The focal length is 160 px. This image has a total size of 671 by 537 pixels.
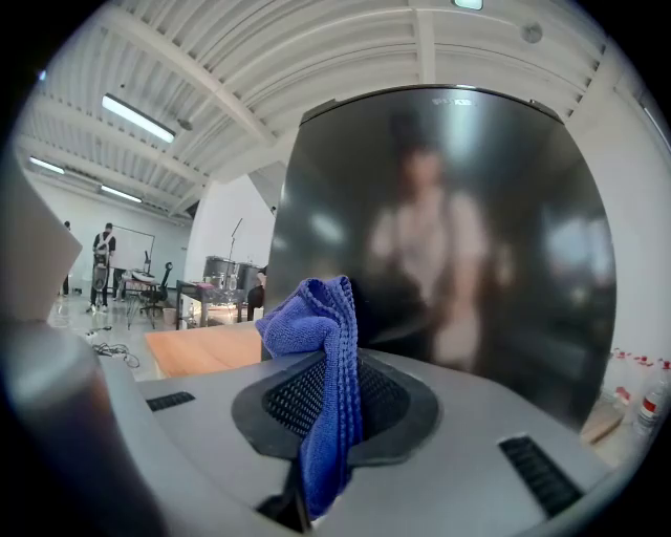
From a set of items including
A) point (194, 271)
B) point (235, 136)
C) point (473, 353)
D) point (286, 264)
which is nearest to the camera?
point (473, 353)

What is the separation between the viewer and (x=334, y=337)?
0.096 metres

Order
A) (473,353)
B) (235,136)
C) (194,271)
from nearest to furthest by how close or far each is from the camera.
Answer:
(473,353) < (235,136) < (194,271)

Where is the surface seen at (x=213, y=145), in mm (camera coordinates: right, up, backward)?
(-1937, 1910, -1640)

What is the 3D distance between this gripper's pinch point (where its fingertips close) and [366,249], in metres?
0.075

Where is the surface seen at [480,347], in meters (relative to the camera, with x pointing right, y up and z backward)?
(0.094, -0.052, -0.079)

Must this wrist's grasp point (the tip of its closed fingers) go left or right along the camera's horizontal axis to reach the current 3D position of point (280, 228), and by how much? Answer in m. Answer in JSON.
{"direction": "left", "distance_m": 0.056}

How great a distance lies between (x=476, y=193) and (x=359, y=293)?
0.117 metres

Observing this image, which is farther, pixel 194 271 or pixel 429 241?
pixel 194 271

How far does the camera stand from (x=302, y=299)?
10.6cm

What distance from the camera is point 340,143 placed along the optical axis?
0.141m

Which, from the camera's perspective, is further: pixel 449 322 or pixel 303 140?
pixel 303 140

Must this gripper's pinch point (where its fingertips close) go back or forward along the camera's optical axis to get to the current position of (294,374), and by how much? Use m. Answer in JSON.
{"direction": "back", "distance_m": 0.038}

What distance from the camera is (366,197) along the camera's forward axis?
122mm

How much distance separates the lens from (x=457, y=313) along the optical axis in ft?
0.291

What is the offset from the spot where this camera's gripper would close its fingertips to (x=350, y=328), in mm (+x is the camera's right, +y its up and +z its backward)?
(13, 16, 9)

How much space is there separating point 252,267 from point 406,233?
4.145 metres

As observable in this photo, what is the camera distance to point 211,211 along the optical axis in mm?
2375

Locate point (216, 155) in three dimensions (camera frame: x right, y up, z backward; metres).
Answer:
(-2.041, 1.891, -1.866)

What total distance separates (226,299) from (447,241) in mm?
1928

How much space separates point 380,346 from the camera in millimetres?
105

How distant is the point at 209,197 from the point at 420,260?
11.645ft

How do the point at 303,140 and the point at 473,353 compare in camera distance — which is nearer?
the point at 473,353

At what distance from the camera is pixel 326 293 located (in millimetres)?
106

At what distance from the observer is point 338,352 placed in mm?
92

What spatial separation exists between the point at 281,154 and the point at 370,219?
7.884 ft

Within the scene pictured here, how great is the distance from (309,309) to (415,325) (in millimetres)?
72
